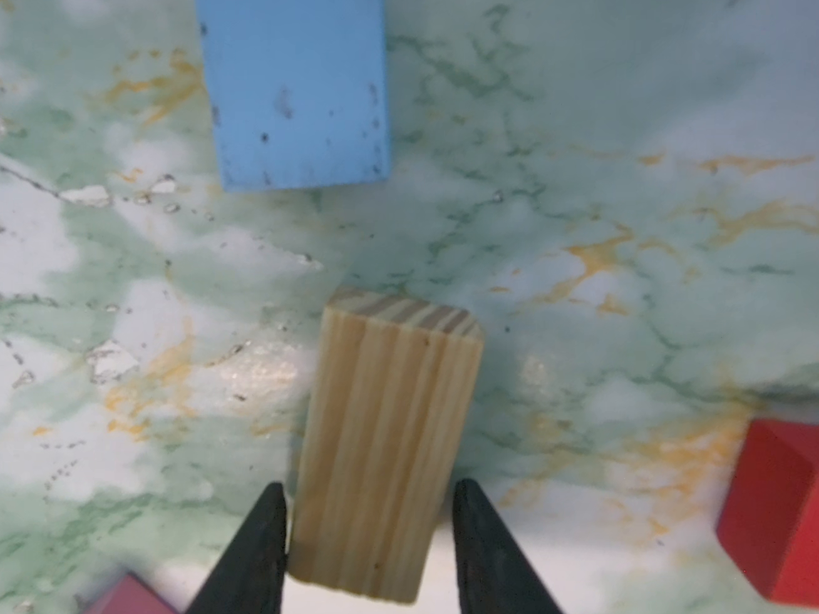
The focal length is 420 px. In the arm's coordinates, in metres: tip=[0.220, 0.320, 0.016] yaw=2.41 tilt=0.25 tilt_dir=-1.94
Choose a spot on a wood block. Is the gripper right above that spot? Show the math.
Wood block: pixel (390, 405)
Spot straight below the gripper: (360, 506)
Error right in the picture ≈ 0.007 m
Error up in the picture ≈ 0.030 m
Picture right, in the arm's axes = (cos(yaw), sin(yaw)) = (cos(2.41), sin(2.41)) = (-0.744, 0.668)
Picture up, in the arm's axes = (-sin(yaw), cos(yaw)) = (-0.668, -0.744)
Move = error right × picture right + error up × picture up = 0.007 × (-0.744, 0.668) + 0.030 × (-0.668, -0.744) = (-0.025, -0.018) m
New position = tip + move = (0.220, 0.320) + (-0.025, -0.018) = (0.195, 0.302) m
Distance to move = √((-0.025)² + (-0.018)²) = 0.031 m
Lined up (within 0.02 m)? 0.031 ≥ 0.02, so no
